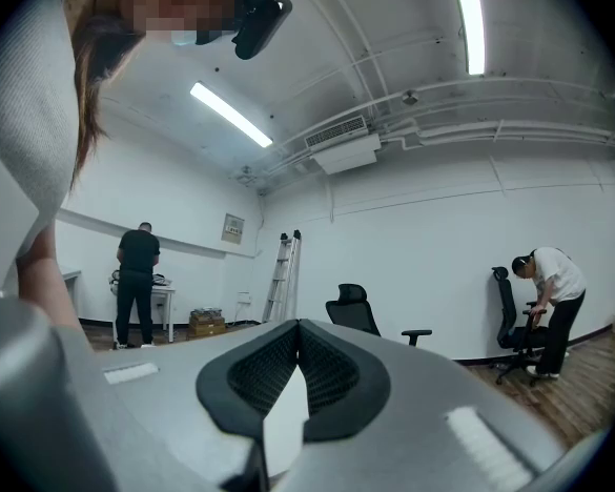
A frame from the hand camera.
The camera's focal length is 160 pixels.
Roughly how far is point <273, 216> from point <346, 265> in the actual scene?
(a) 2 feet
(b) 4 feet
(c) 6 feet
c
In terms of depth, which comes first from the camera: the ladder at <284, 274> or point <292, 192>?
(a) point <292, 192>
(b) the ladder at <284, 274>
b
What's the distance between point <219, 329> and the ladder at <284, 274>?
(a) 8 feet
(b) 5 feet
b
